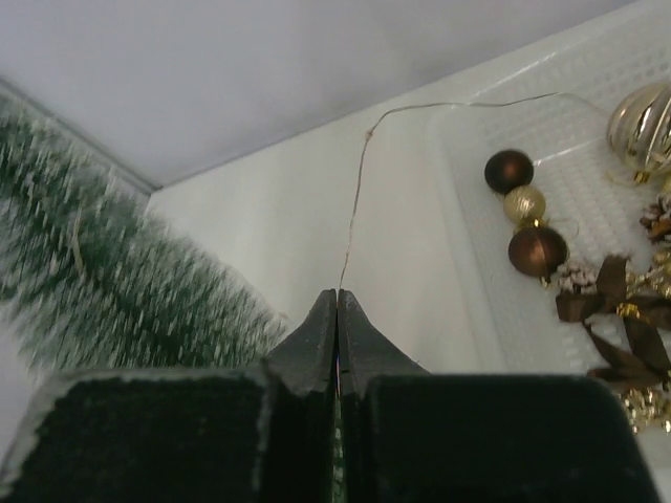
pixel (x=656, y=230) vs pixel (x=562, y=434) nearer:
pixel (x=562, y=434)
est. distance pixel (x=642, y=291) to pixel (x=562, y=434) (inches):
13.7
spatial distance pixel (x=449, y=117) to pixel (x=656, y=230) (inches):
8.0
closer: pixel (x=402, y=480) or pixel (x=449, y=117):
pixel (x=402, y=480)
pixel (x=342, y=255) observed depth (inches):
20.9
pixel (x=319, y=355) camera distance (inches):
3.4
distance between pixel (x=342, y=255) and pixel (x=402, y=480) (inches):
19.8
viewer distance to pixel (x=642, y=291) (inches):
12.1
